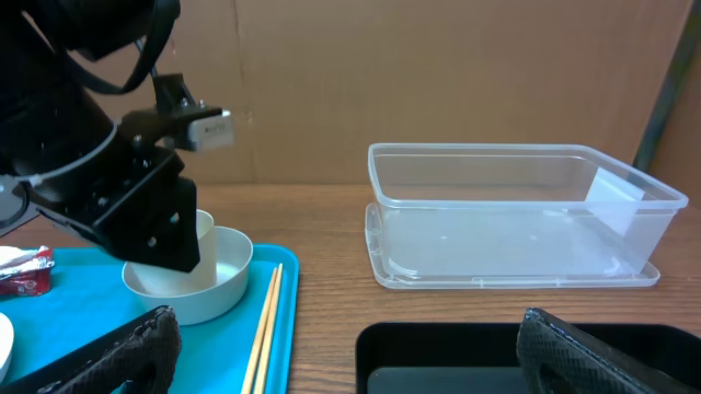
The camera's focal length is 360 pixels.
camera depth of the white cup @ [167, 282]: 30.7 cm.
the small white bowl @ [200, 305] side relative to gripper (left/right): Left.
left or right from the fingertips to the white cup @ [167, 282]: Left.
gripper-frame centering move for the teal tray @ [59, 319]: Left by 27.9 cm / down by 17.8 cm.
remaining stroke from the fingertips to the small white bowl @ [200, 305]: 17.8 cm.
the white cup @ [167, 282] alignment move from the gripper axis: Left by 15.8 cm / down by 12.6 cm.
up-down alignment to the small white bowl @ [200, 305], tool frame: Down by 15.4 cm.
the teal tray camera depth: 33.9 cm.
